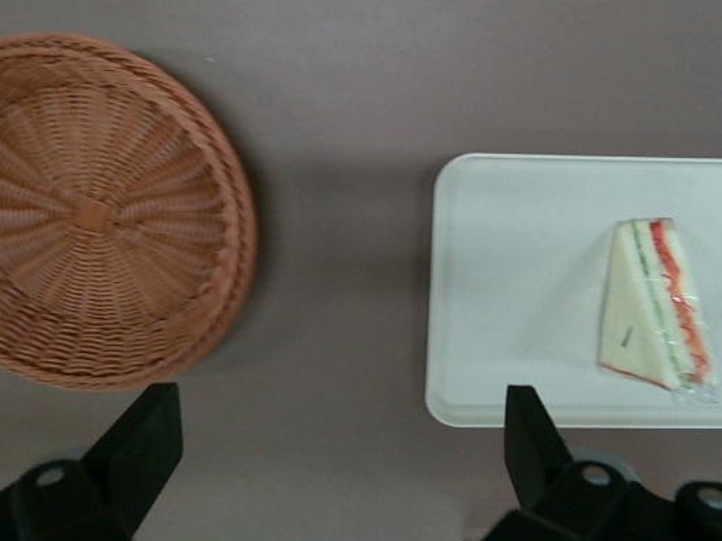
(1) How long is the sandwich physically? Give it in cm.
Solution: approximately 14.3 cm
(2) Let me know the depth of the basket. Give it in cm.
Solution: approximately 47.6 cm
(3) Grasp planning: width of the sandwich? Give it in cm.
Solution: approximately 8.4 cm
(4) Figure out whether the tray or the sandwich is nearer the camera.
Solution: the sandwich
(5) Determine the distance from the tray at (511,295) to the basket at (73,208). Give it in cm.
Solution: approximately 39.6 cm
